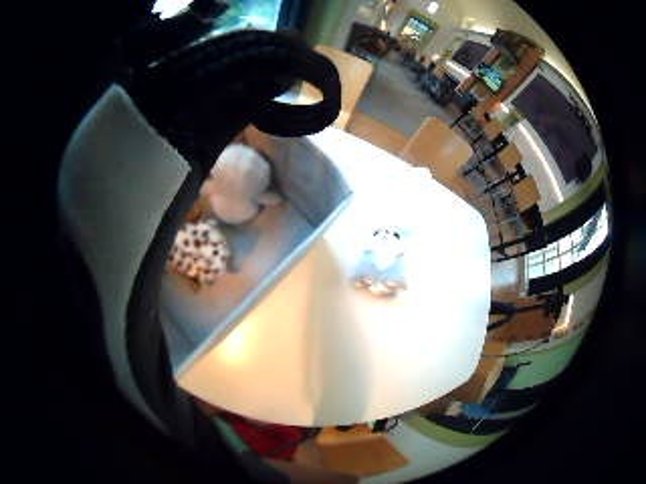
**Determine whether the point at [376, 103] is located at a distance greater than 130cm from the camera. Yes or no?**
Yes.

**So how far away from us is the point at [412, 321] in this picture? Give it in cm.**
29.4cm.

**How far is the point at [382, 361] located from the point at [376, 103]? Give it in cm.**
275.9cm.

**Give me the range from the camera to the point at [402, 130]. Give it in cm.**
184.7cm.

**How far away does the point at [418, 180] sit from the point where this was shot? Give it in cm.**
44.5cm.

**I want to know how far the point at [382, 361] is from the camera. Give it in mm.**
251mm.

